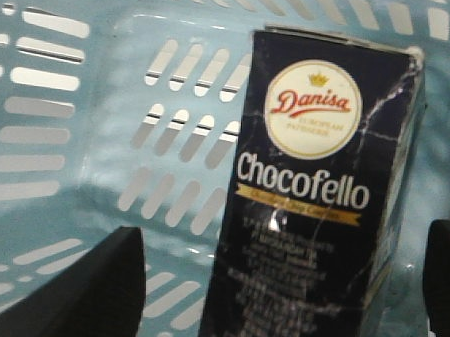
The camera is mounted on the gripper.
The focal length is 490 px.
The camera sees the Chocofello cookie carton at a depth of 4 inches.
